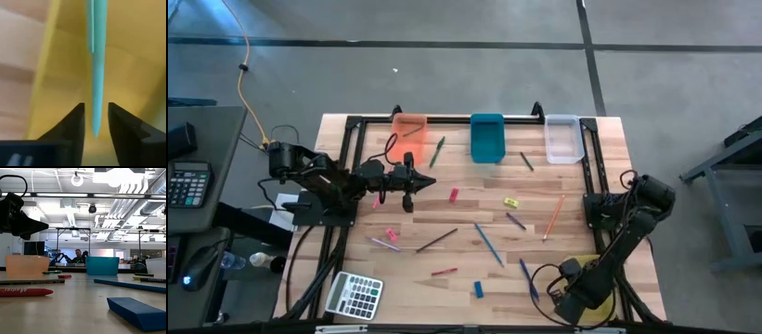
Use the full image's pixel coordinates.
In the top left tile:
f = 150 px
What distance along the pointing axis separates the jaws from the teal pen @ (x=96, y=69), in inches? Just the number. 0.9
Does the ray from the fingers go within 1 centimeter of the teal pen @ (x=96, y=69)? No.
